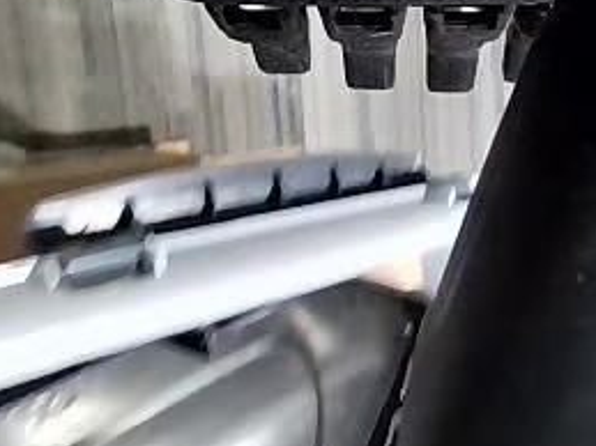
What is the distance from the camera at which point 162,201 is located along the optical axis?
0.280 meters

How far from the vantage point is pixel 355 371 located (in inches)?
13.04

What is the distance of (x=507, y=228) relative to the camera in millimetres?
68

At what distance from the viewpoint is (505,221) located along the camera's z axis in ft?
0.222

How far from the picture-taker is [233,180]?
0.986 feet

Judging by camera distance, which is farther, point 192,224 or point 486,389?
point 192,224

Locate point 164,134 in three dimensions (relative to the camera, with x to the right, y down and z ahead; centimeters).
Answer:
(-12.6, -8.7, 71.0)

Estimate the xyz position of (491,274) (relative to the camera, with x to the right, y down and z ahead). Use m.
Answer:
(0.020, 0.006, 0.071)

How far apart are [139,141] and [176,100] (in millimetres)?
56

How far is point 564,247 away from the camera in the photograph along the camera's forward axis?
0.062 meters

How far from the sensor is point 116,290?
238 mm

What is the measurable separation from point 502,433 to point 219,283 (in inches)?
7.12

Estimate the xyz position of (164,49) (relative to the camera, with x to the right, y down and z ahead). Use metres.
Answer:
(-0.126, -0.168, 0.695)

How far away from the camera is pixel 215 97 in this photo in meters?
0.743

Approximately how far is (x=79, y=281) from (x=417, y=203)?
0.150m

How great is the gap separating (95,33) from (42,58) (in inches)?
2.01

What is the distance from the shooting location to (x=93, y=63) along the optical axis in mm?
654

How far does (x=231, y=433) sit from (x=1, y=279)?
0.373 feet

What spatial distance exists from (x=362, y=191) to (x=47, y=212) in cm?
13.0
